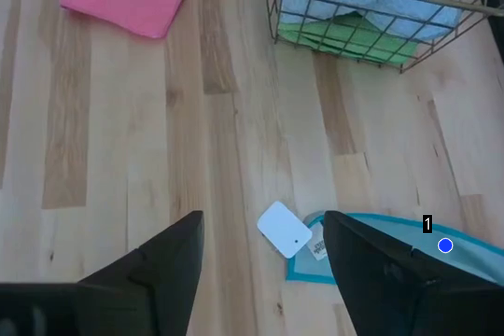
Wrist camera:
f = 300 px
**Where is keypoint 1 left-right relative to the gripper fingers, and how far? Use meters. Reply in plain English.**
Relative to the jaws, the side-to-side position of keypoint 1 is 0.194 m right.

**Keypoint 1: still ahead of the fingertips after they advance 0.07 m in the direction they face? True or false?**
True

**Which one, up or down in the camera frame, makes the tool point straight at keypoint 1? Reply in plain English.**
Aiming the end effector at keypoint 1 requires, in the camera image, a move down.

